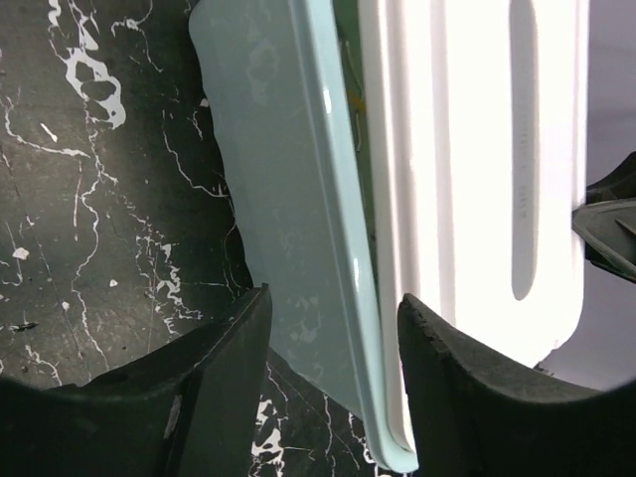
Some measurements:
Question: Distance of the spot at [366, 359] relative to the spot at [610, 315], in cm?
Answer: About 58.9 cm.

Question: Quick one: the spot at [464, 169] or the spot at [610, 315], which is farther out from the camera?
Answer: The spot at [610, 315].

Question: How far from the camera would you say the spot at [148, 444] is, in cm?
Answer: About 5.7 cm.

Question: What's the depth of the spot at [324, 385] in this frame, in cm?
Answer: About 22.7 cm.

